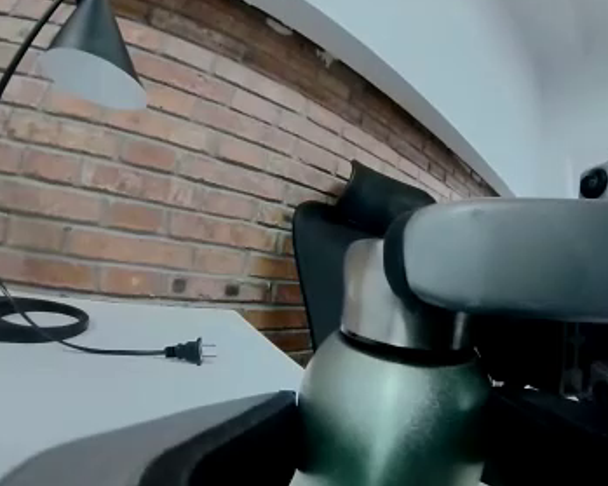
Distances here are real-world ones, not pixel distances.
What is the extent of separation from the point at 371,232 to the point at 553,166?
1858 mm

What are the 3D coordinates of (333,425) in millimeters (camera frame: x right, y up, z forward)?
(6, -63, 80)

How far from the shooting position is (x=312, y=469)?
3.33 inches

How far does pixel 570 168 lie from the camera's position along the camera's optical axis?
125.8 cm

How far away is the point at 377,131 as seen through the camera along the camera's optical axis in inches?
30.91

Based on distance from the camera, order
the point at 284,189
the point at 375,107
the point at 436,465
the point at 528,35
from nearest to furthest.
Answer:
the point at 436,465
the point at 284,189
the point at 375,107
the point at 528,35

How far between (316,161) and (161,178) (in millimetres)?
358

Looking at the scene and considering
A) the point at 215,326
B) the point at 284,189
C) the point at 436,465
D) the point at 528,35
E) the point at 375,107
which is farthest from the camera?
the point at 528,35

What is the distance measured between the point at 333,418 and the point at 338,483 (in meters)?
0.027

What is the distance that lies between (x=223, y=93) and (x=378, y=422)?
2.167ft

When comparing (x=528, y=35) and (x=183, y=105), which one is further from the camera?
(x=528, y=35)

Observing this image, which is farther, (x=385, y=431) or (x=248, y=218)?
(x=248, y=218)

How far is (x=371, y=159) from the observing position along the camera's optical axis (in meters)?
0.779

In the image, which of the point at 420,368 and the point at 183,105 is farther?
the point at 183,105

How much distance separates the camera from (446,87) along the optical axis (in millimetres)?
760

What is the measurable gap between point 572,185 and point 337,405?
2.238 meters

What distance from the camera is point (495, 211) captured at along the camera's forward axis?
1.67 inches

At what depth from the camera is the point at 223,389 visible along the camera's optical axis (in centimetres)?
22.9

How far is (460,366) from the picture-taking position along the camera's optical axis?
0.073 m

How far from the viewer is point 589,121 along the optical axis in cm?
116.0

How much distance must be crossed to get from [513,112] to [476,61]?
0.476 metres

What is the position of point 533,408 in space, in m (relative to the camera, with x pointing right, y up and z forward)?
(0.068, -0.053, 0.052)

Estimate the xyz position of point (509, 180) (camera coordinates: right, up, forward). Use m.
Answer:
(1.019, 0.358, 1.064)
